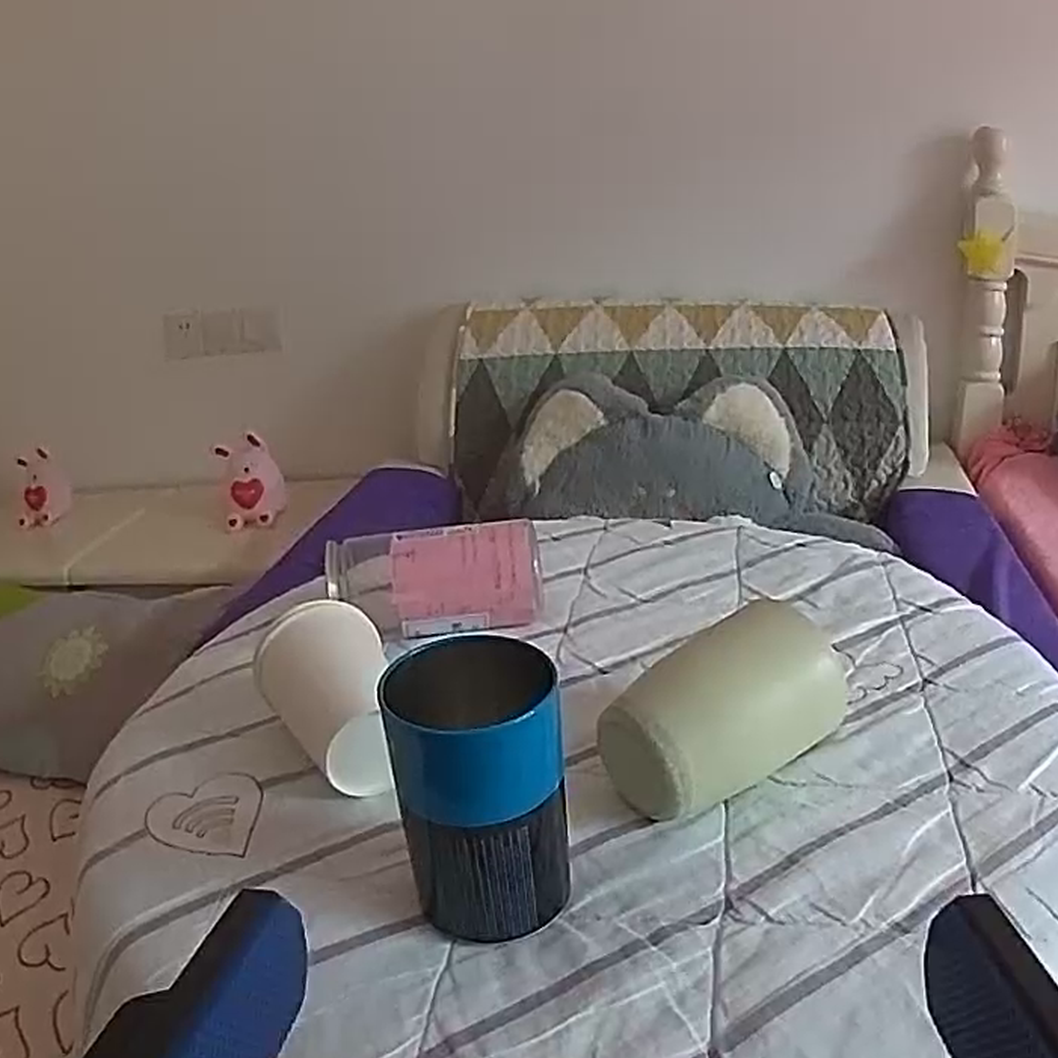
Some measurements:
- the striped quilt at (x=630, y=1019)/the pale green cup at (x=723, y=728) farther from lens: pale green cup
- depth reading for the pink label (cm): 57.2
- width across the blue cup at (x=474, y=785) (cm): 6.3
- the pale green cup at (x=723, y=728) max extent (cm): 12.4
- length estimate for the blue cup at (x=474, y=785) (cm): 12.4
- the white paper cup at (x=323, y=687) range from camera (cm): 44.6
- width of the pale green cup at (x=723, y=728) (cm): 7.6
